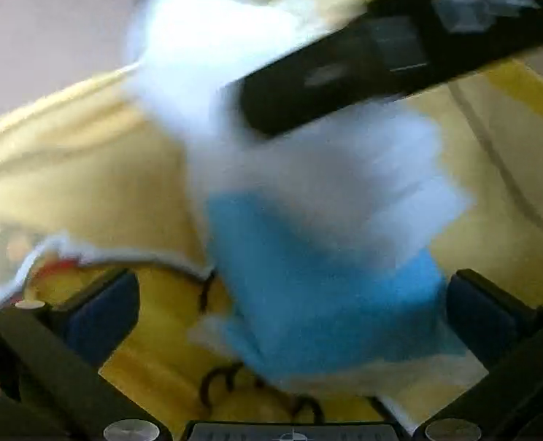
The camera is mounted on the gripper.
Input: Tell me if the spot at (x=536, y=135) is nearer to the camera than 90 mm.
Output: No
Input: the depth at the spot at (x=308, y=411) in mm? Roughly is fine. Just the number.
Output: 164
Input: distance from camera to the spot at (x=202, y=17) in mm? Roughly is fine. Just the number.
Output: 144
Input: Work out which of the spot at (x=71, y=19) and the spot at (x=105, y=199) is closer to the camera.
Output: spot at (x=105, y=199)
